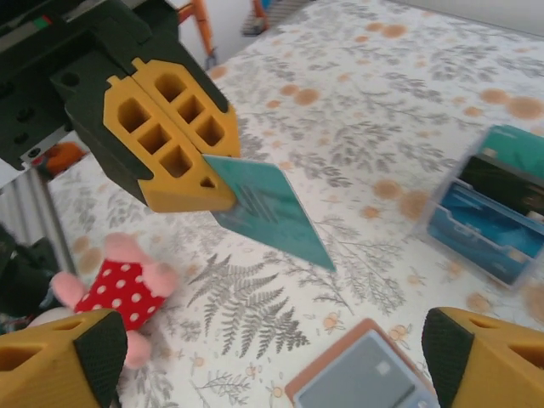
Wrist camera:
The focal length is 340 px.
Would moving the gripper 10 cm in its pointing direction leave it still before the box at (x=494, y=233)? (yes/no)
yes
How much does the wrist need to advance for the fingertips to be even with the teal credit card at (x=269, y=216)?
approx. 0.050 m
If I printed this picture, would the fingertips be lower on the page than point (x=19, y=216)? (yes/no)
yes
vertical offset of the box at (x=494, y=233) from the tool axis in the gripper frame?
down: 0.085 m
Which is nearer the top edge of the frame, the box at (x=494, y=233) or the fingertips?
the box at (x=494, y=233)
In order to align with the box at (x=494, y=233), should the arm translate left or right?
right
